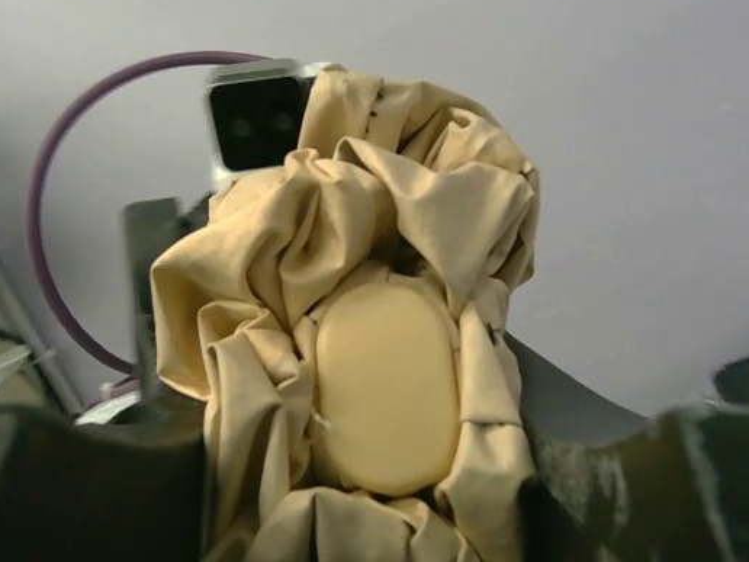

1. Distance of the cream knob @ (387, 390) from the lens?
0.084 metres
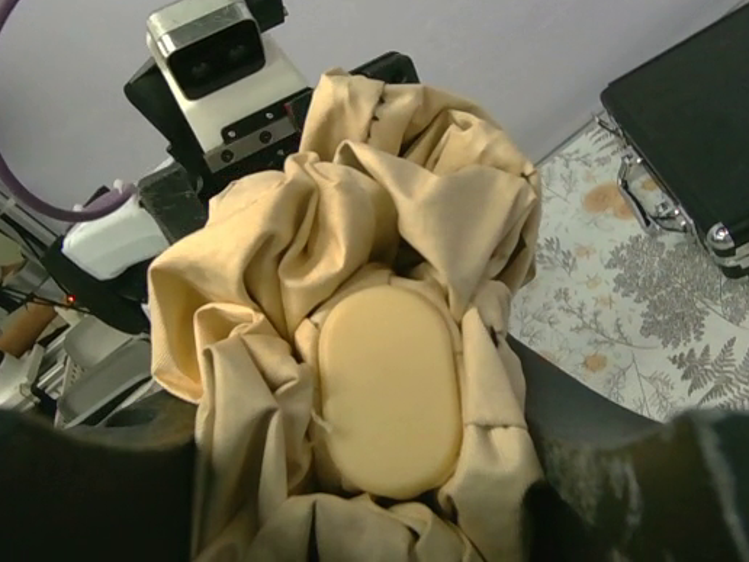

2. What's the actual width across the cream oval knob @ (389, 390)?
0.018 metres
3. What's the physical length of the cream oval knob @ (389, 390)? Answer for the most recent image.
0.026 metres
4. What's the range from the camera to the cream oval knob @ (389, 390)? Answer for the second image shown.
0.080 metres
